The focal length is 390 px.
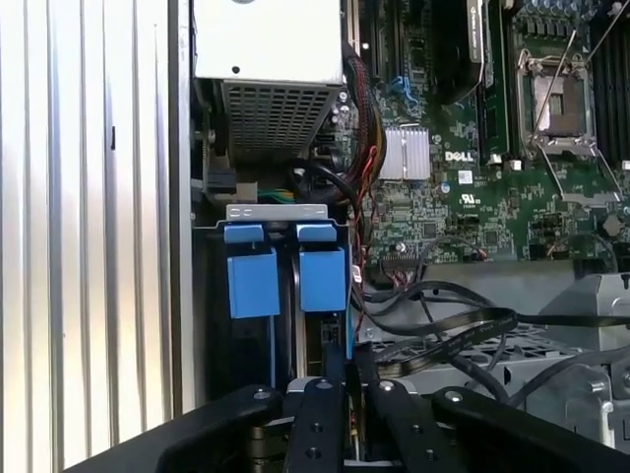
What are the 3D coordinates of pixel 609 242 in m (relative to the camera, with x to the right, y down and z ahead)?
(0.275, 0.001, 0.358)

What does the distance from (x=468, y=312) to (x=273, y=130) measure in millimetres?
220

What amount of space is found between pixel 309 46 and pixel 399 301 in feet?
0.683

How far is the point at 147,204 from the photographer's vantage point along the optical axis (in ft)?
0.997

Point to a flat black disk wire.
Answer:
(447, 325)

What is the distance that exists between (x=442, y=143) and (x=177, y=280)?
263 millimetres

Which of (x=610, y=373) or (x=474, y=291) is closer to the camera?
(x=610, y=373)

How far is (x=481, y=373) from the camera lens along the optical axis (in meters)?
0.235

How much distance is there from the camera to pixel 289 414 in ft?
0.338

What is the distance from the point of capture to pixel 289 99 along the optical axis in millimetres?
180

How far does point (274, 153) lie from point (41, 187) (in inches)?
7.05

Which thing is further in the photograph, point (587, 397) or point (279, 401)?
point (587, 397)

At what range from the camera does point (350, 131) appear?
31.3cm

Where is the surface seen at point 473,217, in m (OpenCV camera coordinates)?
(0.137, -0.021, 0.333)

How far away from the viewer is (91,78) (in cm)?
30.1

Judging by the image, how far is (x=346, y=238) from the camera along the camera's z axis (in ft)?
0.576

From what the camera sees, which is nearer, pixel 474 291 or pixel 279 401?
pixel 279 401

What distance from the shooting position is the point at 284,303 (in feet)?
0.581
